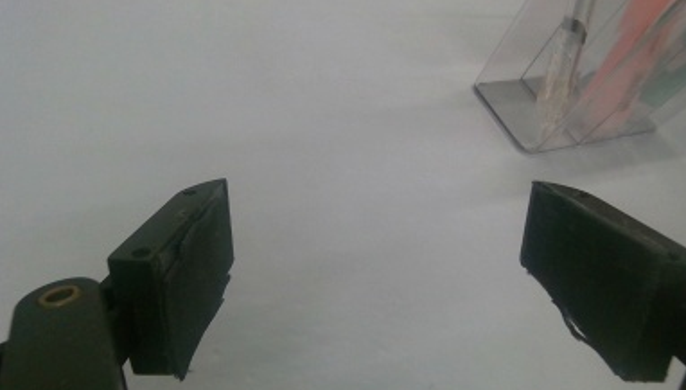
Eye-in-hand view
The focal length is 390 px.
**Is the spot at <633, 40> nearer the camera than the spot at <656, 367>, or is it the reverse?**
the spot at <656, 367>

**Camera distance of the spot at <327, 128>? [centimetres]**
19.3 cm

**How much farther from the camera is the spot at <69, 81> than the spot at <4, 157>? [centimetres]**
2.7 cm

